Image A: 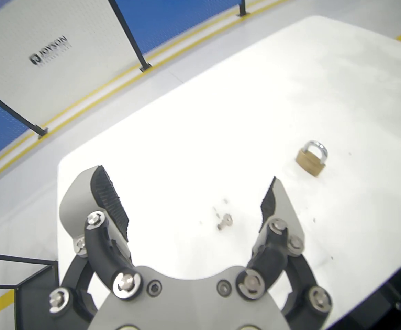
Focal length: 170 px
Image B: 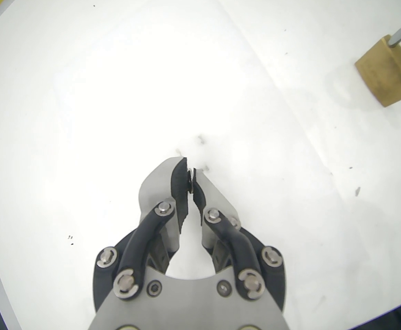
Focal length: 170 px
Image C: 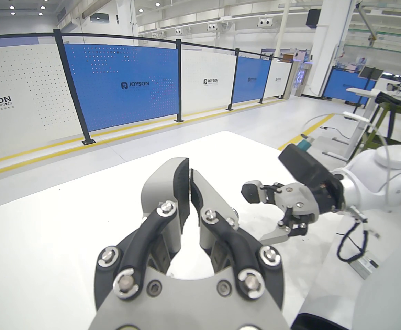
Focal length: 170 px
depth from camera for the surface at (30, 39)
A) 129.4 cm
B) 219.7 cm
A) 129.4 cm
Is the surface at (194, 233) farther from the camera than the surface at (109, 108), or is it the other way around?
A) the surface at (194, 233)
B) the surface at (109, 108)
B) the surface at (109, 108)
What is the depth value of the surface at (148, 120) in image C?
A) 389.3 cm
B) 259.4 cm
B) 259.4 cm
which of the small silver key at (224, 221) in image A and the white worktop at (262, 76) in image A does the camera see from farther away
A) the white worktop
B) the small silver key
A) the white worktop
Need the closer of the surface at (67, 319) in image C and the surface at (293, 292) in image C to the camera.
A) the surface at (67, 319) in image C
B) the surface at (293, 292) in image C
A) the surface at (67, 319) in image C
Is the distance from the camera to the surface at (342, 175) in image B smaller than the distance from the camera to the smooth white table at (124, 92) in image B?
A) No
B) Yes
B) Yes
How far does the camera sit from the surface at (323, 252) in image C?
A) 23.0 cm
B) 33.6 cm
B) 33.6 cm
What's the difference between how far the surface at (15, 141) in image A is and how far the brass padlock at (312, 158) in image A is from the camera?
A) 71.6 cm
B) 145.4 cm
B) 145.4 cm
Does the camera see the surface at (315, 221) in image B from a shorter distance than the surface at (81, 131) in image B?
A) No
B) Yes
B) Yes
